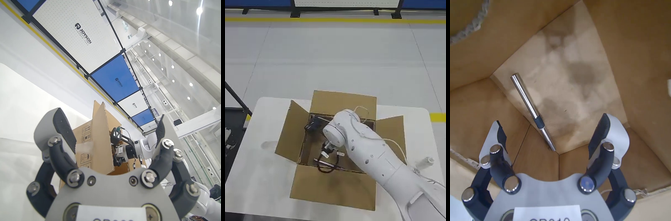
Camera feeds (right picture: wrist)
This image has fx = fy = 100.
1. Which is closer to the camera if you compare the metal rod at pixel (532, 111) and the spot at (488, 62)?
the spot at (488, 62)
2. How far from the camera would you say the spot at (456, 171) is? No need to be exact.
~11 centimetres
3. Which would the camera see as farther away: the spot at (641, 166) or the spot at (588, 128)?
the spot at (588, 128)
